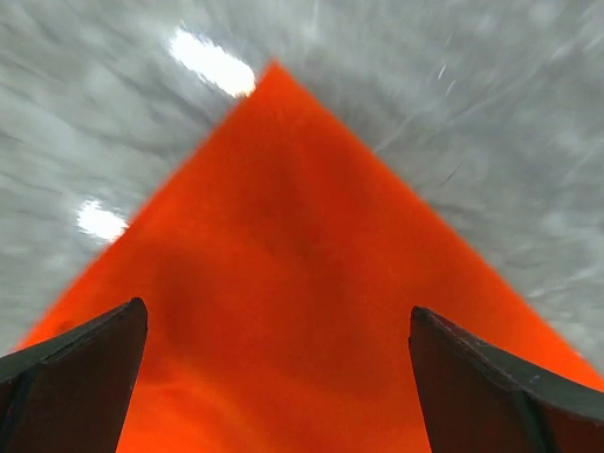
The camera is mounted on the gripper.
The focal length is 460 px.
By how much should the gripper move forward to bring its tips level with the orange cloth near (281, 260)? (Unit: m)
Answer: 0.025m
